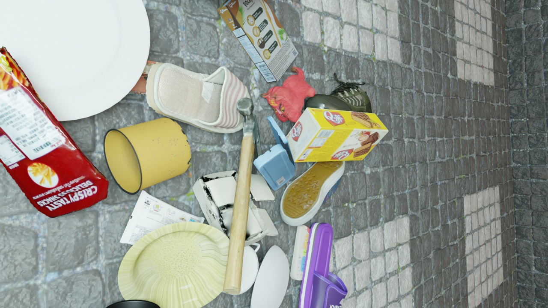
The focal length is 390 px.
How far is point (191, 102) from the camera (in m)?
0.659
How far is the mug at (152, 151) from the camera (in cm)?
61.3
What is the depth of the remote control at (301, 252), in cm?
90.8
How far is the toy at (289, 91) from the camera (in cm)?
84.7
